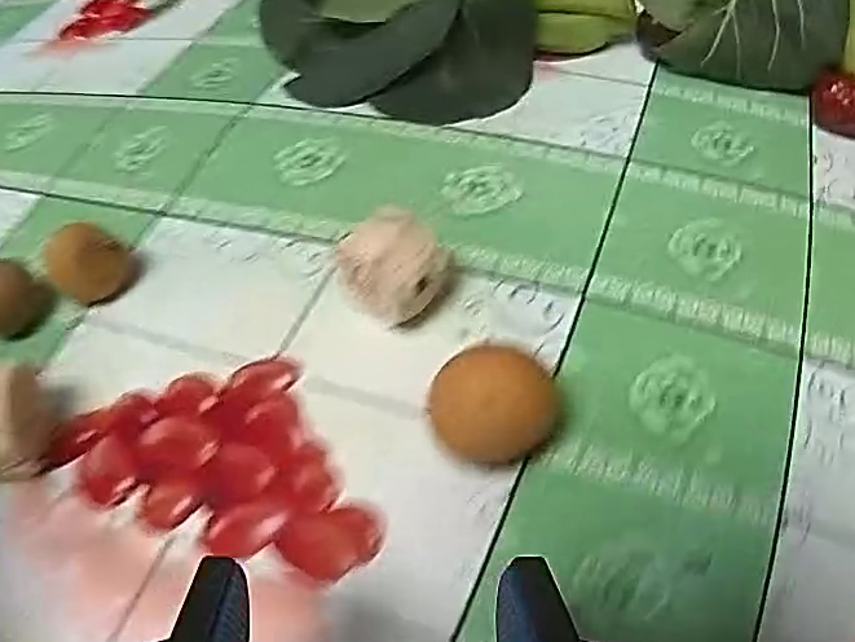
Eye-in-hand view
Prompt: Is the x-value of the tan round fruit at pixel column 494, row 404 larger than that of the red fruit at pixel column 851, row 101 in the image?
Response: No.

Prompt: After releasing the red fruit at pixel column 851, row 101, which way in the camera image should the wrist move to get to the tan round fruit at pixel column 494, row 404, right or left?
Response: Left.

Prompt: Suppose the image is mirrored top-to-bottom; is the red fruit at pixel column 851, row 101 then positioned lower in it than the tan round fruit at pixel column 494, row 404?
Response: Yes.

